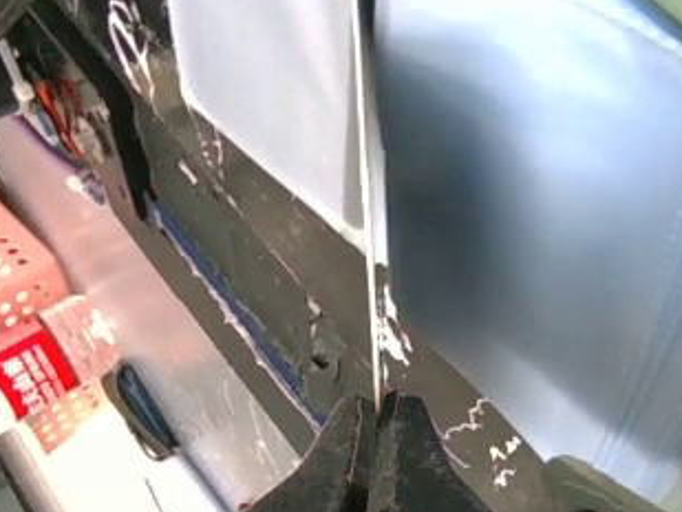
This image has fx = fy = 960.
The surface at 60,283 appears at a camera distance of 30 in.
The surface at 155,3 appears at a camera distance of 10 in.
The surface at 539,73 appears at a camera distance of 5 in.
The surface at 537,334 appears at a camera distance of 6 in.
